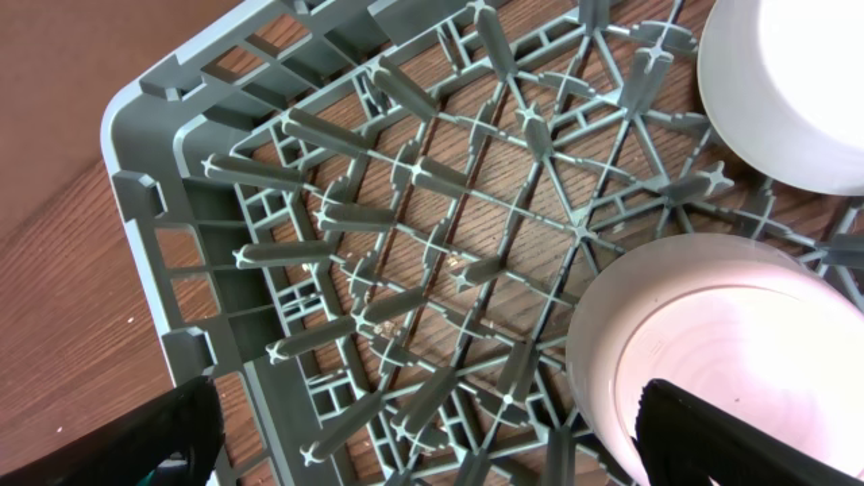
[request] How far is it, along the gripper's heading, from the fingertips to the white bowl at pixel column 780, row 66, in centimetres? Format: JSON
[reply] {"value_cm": 9.9}
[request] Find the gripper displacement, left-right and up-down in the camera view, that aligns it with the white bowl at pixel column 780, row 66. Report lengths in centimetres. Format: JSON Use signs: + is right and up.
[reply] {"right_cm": 12.8, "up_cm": 6.3}
